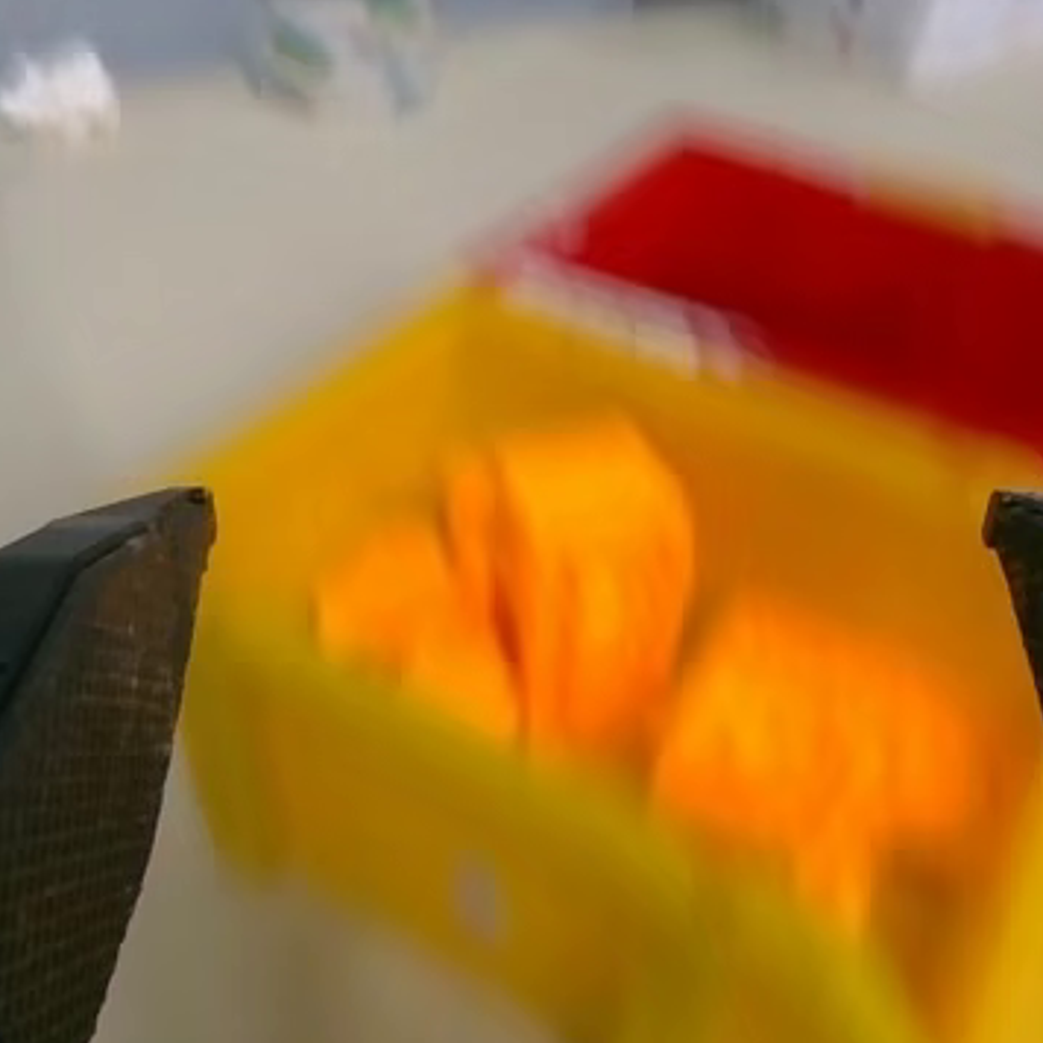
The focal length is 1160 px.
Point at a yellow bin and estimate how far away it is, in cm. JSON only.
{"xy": [719, 1012], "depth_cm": 15.7}
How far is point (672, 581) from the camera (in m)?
0.234
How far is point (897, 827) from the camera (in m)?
0.203
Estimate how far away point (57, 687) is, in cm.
6.9
